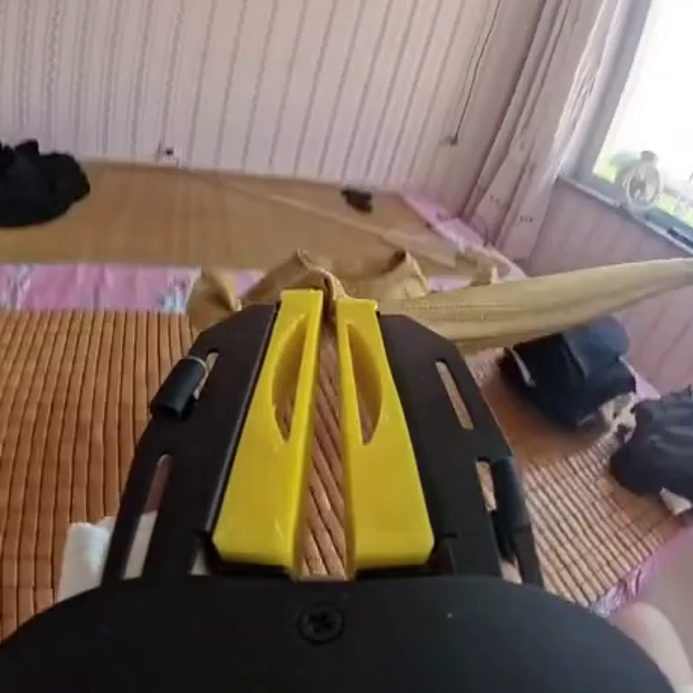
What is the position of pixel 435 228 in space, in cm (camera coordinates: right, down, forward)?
(40.3, -52.1, 183.3)

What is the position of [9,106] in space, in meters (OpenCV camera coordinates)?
(-1.401, -0.943, 1.230)

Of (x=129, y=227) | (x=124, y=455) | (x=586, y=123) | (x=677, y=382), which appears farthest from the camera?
(x=586, y=123)

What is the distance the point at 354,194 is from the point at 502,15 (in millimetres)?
1361

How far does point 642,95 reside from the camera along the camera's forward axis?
1.809m

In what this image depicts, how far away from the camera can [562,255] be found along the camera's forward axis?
200.0 centimetres

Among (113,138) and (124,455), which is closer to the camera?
(124,455)

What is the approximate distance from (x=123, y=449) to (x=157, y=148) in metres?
1.539

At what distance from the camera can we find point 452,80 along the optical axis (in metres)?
1.935

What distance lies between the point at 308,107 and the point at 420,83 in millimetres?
617

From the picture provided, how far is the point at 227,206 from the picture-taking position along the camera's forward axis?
147.9 centimetres

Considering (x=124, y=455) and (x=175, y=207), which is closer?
(x=124, y=455)

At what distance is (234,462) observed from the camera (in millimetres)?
75

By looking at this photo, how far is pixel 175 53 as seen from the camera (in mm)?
1407

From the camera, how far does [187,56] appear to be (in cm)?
143.6

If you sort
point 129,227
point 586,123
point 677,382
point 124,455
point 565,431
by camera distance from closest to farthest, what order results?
1. point 124,455
2. point 565,431
3. point 129,227
4. point 677,382
5. point 586,123

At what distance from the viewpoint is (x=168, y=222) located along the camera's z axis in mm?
1253

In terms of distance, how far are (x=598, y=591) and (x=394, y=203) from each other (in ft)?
5.959

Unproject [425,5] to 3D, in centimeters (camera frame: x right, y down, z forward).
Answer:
(39.9, -164.3, 162.8)

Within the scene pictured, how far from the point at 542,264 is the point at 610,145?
0.759 m

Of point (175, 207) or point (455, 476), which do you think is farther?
point (175, 207)

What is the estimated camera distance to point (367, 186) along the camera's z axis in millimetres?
2159

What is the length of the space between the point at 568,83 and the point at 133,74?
7.027ft
